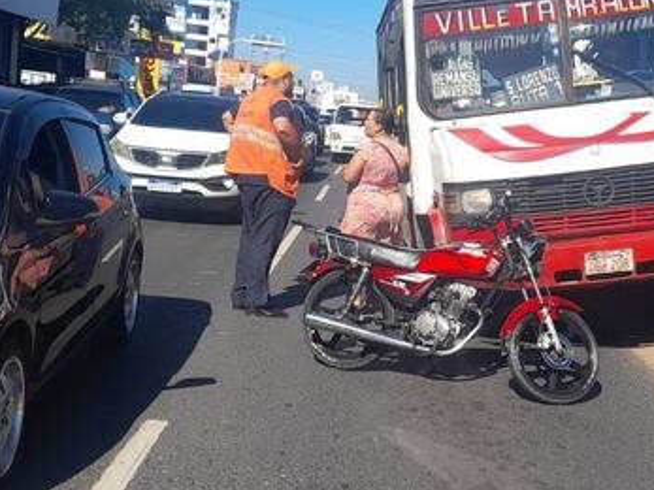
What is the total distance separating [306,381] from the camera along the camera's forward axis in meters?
6.38

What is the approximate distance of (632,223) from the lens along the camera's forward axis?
22.9 feet

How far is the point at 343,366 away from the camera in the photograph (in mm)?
6688

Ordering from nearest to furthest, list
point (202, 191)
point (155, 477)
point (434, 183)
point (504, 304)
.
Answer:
point (155, 477)
point (434, 183)
point (504, 304)
point (202, 191)

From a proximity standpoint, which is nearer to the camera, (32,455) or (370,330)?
(32,455)

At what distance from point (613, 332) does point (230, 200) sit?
6.71 m

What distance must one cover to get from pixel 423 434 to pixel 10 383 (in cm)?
203

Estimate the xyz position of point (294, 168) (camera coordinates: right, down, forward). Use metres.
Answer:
(-0.23, -0.57, 7.97)

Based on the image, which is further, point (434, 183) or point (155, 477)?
point (434, 183)

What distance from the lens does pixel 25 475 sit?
462 cm

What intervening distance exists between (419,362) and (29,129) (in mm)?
2919

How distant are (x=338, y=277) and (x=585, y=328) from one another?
155 cm

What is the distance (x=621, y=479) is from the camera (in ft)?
15.9

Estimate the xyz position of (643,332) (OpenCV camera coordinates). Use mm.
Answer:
(2491, 694, 8283)

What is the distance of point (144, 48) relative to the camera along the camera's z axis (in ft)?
213

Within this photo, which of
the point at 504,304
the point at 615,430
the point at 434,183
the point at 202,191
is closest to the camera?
the point at 615,430

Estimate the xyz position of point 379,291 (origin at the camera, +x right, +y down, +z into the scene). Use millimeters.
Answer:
(320, 277, 6465)

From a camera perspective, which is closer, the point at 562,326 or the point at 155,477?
the point at 155,477

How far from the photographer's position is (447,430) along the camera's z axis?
217 inches

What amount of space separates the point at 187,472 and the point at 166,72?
220 ft

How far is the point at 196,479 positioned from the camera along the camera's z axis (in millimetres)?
4645

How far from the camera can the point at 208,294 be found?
9096mm

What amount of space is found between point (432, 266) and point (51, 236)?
86.2 inches
